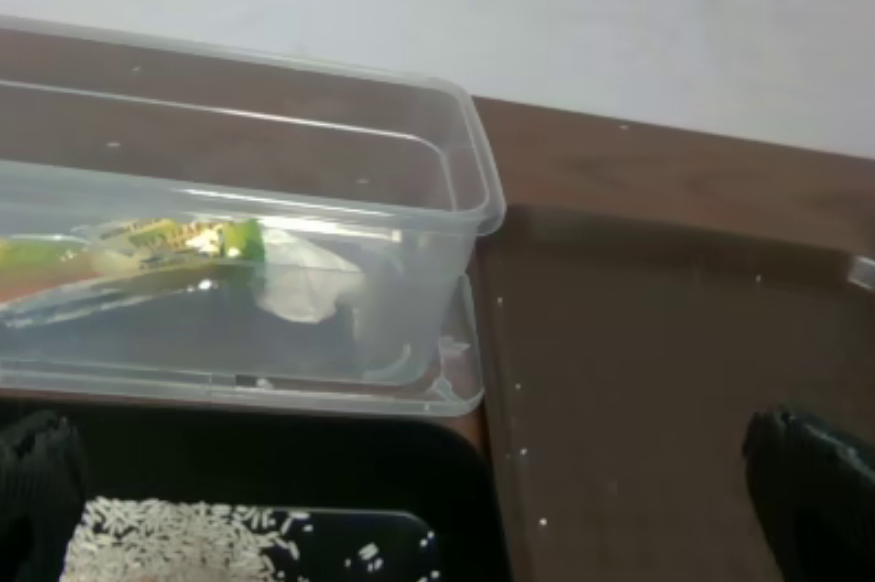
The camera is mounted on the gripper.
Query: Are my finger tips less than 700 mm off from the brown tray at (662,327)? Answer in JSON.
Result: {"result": true}
